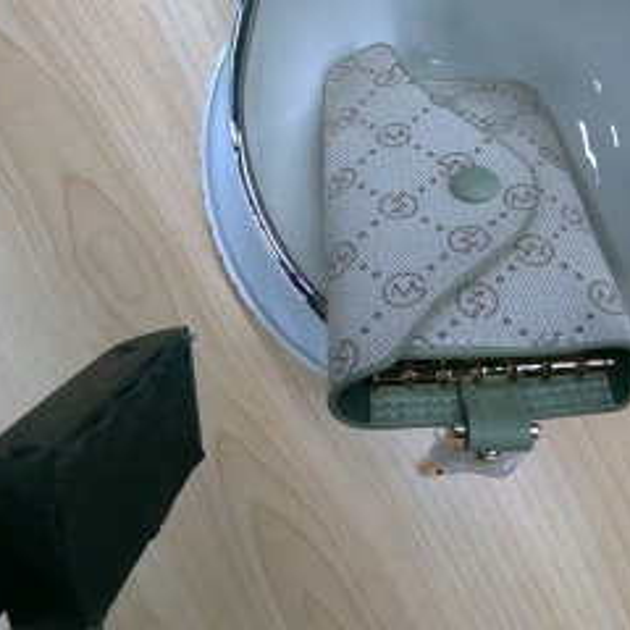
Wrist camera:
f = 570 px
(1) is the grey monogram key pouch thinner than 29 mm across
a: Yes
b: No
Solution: b
